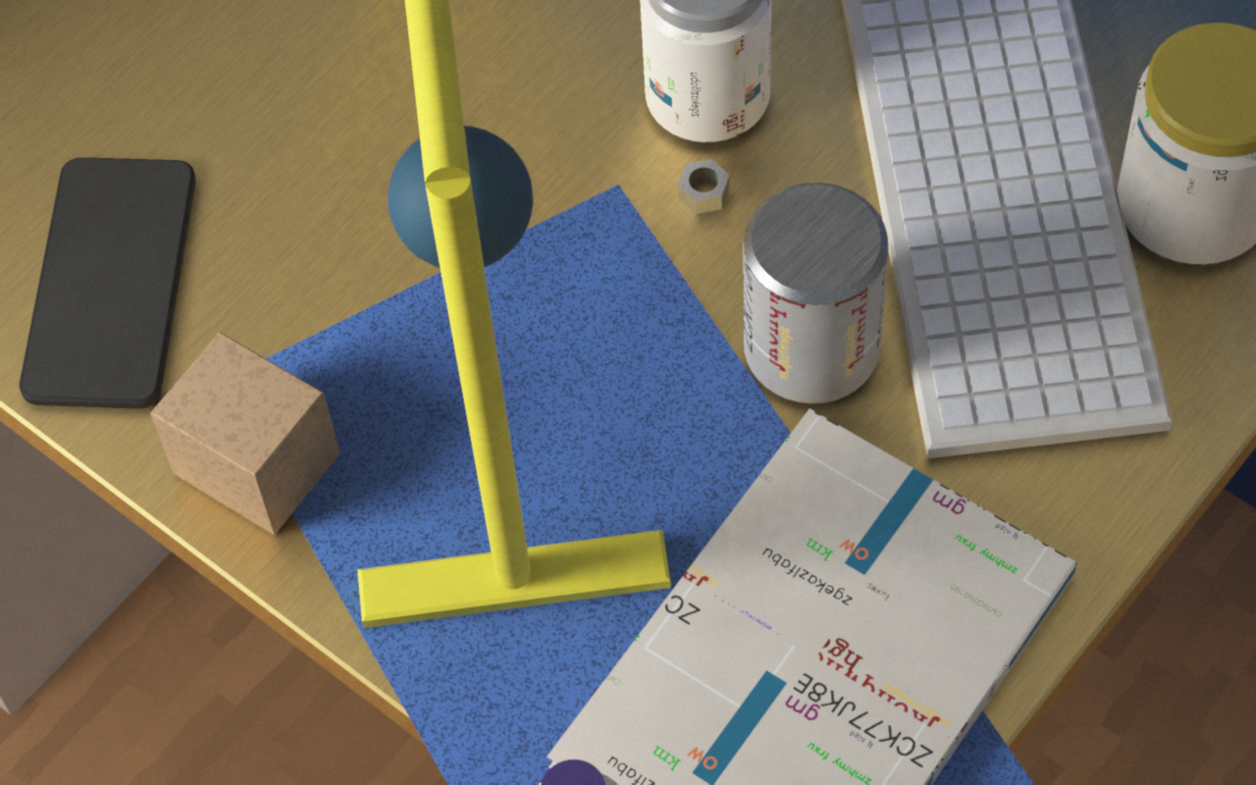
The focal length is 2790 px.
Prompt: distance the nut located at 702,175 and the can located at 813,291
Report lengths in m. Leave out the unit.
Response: 0.2

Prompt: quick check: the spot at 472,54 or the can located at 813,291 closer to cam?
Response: can located at 813,291

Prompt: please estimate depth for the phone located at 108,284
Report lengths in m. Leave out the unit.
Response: 1.5

